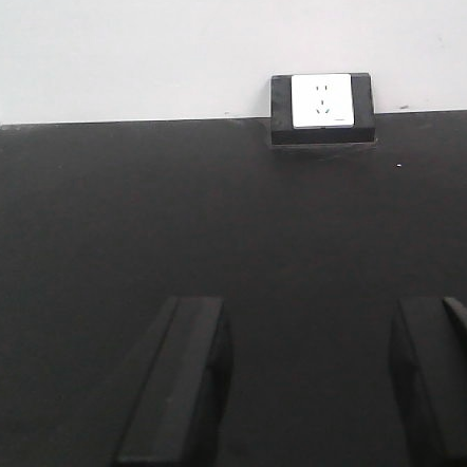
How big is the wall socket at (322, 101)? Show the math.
Real size ≈ 8.5 cm
Edges: (292, 101), (352, 101)
Size in the image = 352 - 292 = 60 px
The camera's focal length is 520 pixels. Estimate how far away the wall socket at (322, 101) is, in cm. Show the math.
Distance from the camera = focal length · real size / size in the image = 520 · 8.5 / 60 = 73.7 cm
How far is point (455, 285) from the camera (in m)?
0.51
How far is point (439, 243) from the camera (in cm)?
55.7
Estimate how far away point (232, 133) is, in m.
0.77
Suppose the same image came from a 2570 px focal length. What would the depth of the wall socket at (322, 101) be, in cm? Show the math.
Distance from the camera = focal length · real size / size in the image = 2570 · 8.5 / 60 = 364.1 cm
